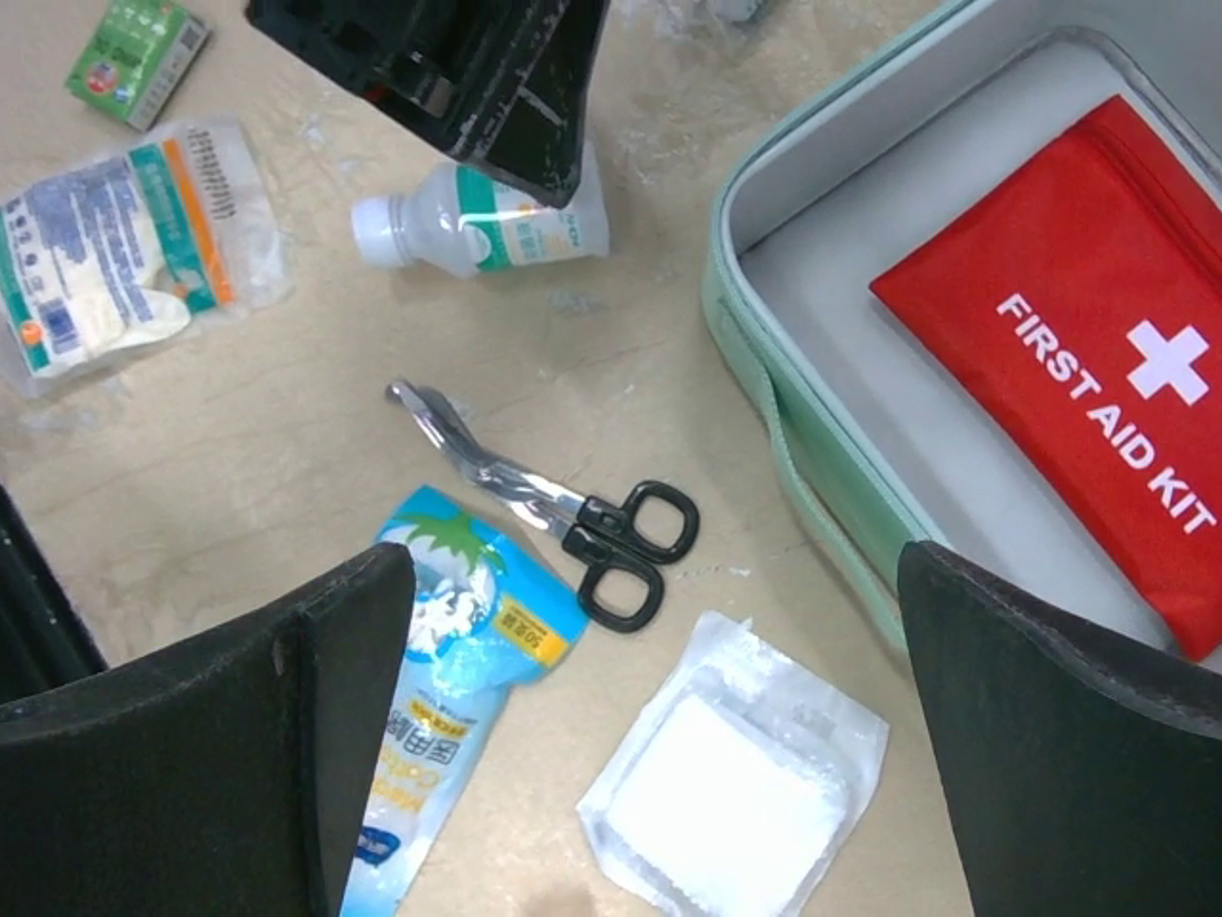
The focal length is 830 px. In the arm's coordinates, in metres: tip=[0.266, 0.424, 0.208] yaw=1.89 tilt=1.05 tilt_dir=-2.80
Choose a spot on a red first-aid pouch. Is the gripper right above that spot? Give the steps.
Red first-aid pouch: at (1217, 438)
Spot straight below the gripper: (674, 583)
Offset right in the picture ≈ 0.210 m
Offset up in the picture ≈ 0.055 m
Picture right, in the arm's axes = (cos(yaw), sin(yaw)) = (cos(1.89), sin(1.89)) = (-0.314, 0.949)
Picture up, in the arm's axes = (-sin(yaw), cos(yaw)) = (-0.949, -0.314)
Move = offset right · picture right + offset up · picture up = 0.210 · (-0.314, 0.949) + 0.055 · (-0.949, -0.314) = (-0.118, 0.182) m
Target = tip + move = (0.266, 0.424) + (-0.118, 0.182) = (0.148, 0.606) m
Length of the move = √((-0.118)² + 0.182²) = 0.217 m
Lined up (within 0.02 m)? 0.217 ≥ 0.02, so no
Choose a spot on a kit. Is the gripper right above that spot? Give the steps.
Kit: at (1077, 281)
Spot straight below the gripper: (674, 583)
Offset right in the picture ≈ 0.161 m
Offset up in the picture ≈ 0.118 m
Picture right, in the arm's axes = (cos(yaw), sin(yaw)) = (cos(1.89), sin(1.89)) = (-0.314, 0.949)
Picture up, in the arm's axes = (-sin(yaw), cos(yaw)) = (-0.949, -0.314)
Move = offset right · picture right + offset up · picture up = 0.161 · (-0.314, 0.949) + 0.118 · (-0.949, -0.314) = (-0.163, 0.116) m
Target = tip + move = (0.266, 0.424) + (-0.163, 0.116) = (0.103, 0.540) m
Length of the move = √((-0.163)² + 0.116²) = 0.200 m
Lined up (within 0.02 m)? 0.200 ≥ 0.02, so no
